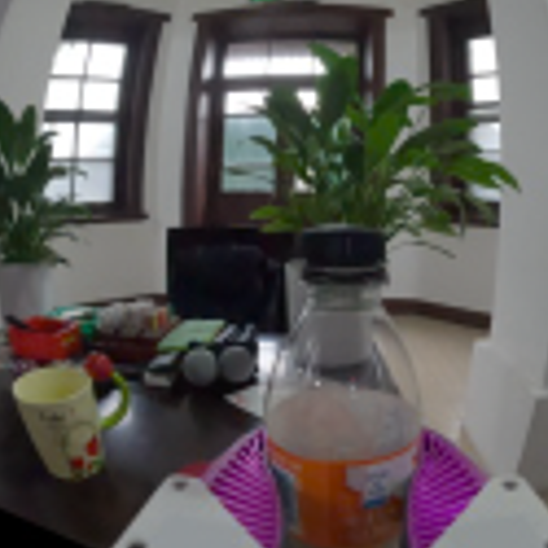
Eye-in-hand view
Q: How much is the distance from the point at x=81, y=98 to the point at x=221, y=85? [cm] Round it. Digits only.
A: 147
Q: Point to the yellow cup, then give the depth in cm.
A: x=59, y=423, 29 centimeters
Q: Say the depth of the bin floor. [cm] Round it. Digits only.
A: No bin floor in view.
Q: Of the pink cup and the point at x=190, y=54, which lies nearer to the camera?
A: Not in frame.
